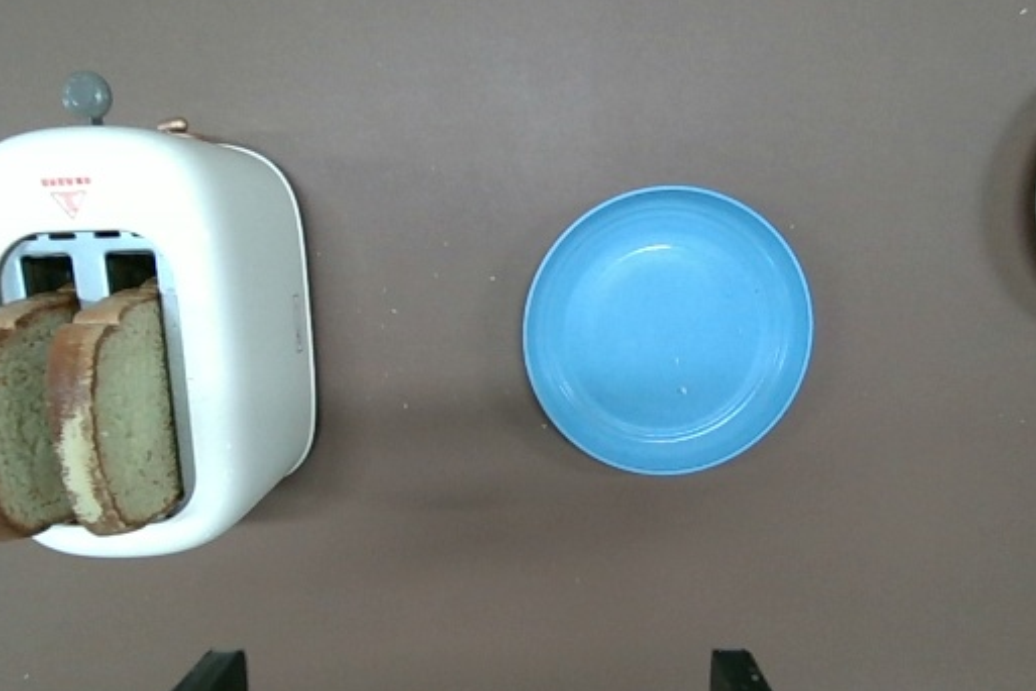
the blue plate located at (671, 302) width across - 20 centimeters
